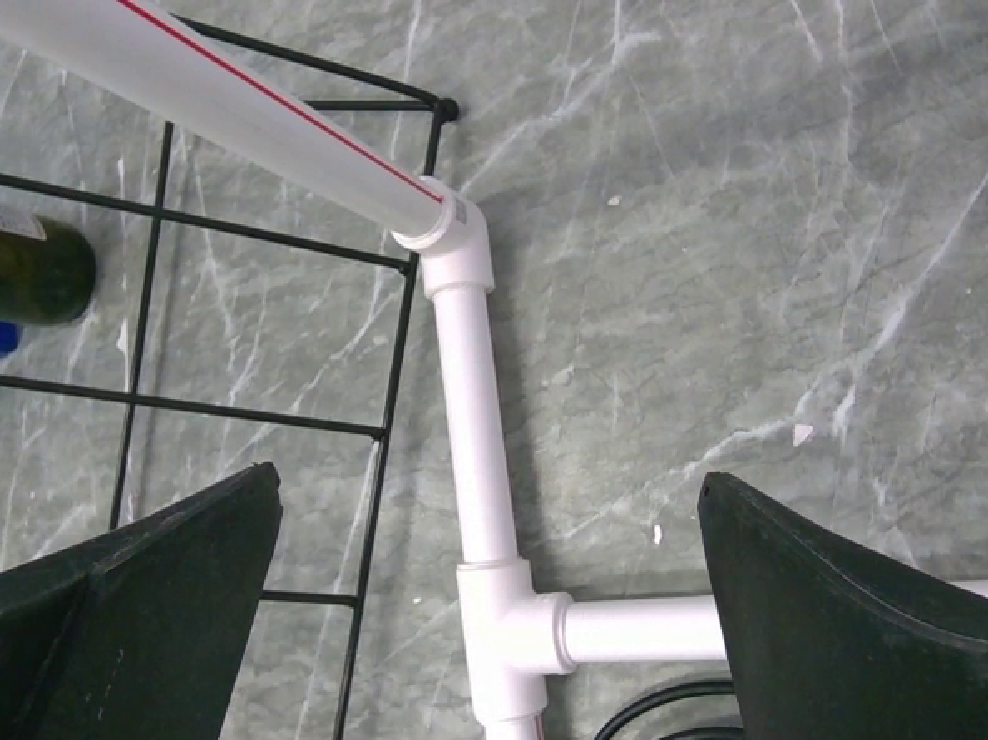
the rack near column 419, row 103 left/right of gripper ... left
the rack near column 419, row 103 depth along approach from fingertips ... 0.280 m
